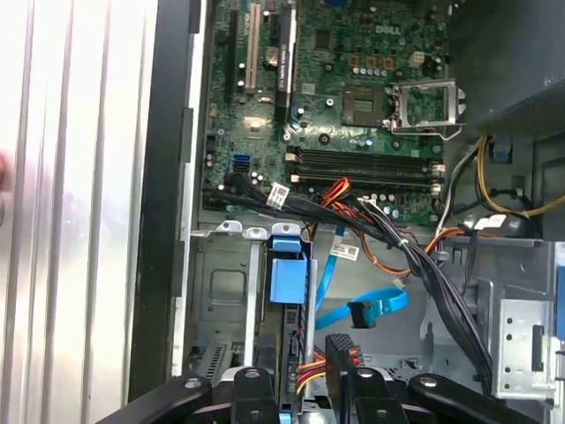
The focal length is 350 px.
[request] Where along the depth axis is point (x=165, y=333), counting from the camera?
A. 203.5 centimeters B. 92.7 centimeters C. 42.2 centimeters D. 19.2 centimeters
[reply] D.
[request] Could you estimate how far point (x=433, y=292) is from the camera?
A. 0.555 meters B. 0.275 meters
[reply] B.
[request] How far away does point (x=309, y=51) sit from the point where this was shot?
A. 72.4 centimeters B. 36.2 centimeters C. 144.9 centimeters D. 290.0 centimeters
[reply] B.
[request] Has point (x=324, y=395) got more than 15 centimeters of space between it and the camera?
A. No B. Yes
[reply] B.
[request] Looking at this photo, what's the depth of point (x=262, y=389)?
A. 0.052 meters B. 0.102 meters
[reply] B.
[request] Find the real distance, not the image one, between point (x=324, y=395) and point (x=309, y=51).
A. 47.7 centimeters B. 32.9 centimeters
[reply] B.
